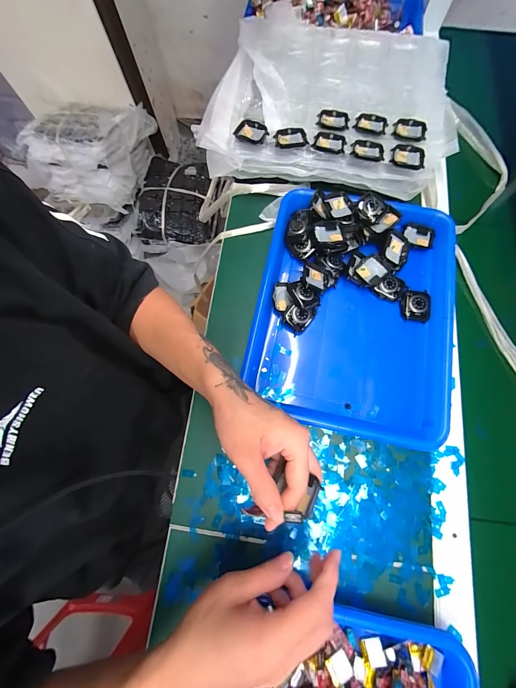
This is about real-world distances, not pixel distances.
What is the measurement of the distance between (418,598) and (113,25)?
5.028 feet

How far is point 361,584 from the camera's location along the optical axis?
0.30 metres

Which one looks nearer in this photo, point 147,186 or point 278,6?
point 278,6

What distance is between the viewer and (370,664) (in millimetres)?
266

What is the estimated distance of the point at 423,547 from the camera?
30.5 cm

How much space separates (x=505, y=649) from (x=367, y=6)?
909 mm

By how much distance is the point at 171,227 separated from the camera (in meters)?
1.04

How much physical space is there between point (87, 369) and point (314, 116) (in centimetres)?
46.9

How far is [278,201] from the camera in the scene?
429 mm

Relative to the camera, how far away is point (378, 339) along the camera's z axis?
373 millimetres

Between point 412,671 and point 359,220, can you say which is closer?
point 412,671

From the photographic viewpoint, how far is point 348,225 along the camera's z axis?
385mm

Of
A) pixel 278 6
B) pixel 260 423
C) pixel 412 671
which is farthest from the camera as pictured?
pixel 278 6

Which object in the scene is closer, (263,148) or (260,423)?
(260,423)

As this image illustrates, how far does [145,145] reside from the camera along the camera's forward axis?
111.5 centimetres

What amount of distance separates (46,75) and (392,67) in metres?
1.22

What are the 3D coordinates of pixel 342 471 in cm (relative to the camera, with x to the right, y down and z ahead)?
(10.2, 15.4, 32.9)

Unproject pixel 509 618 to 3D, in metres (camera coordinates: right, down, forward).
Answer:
(0.276, 0.301, 0.299)

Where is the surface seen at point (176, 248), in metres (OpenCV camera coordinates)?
(-0.320, -0.373, 1.072)

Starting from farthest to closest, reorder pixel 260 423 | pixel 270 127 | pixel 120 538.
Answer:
pixel 270 127, pixel 120 538, pixel 260 423

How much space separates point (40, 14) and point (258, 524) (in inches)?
59.29

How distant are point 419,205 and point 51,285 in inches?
18.17

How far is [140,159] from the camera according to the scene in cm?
109.6
